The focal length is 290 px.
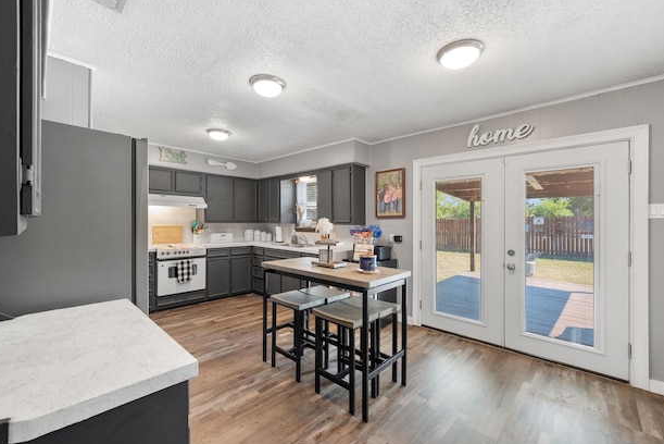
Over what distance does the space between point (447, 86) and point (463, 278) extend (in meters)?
2.09

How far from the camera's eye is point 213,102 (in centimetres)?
286

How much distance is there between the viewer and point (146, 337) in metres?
0.99

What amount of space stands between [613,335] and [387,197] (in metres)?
2.60

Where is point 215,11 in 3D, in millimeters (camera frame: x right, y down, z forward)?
(-640, -1158, 1606)

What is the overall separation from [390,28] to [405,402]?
253cm

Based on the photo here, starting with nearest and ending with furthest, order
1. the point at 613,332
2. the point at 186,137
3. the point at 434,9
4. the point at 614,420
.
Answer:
the point at 434,9, the point at 614,420, the point at 613,332, the point at 186,137

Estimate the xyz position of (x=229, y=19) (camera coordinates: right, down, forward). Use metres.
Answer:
(-0.58, -1.16, 1.67)

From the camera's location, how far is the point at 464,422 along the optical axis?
1956 mm

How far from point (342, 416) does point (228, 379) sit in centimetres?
104

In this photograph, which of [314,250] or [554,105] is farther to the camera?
[314,250]

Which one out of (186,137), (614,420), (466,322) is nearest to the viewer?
(614,420)

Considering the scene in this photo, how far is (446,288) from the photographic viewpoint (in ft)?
11.6

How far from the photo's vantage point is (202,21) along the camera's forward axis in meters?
1.68

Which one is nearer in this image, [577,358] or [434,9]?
[434,9]

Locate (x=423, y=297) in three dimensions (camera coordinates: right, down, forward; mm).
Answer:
(1153, 954, 3696)

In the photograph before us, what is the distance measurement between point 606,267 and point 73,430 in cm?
351

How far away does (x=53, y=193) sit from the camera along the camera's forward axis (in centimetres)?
138

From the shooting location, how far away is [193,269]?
15.0 feet

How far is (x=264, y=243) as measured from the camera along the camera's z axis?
559 centimetres

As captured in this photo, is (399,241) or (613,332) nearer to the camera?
(613,332)

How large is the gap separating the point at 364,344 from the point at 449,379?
1.01 metres

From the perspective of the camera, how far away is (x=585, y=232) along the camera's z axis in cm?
264
